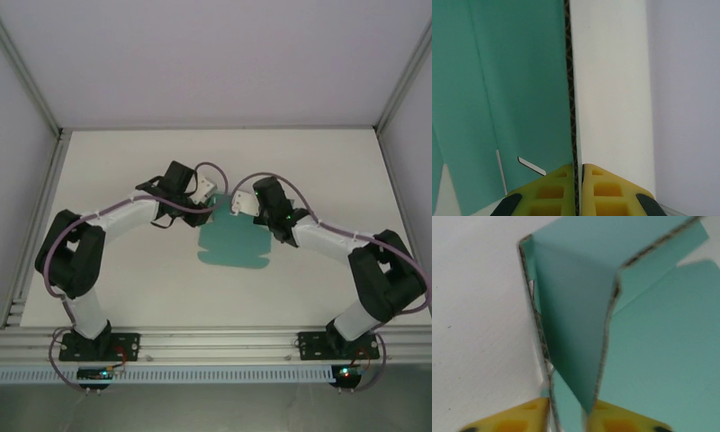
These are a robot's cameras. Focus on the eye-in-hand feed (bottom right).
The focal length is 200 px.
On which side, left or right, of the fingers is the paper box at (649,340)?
That's right.
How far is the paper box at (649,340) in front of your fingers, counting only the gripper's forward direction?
7.6 centimeters in the pointing direction.
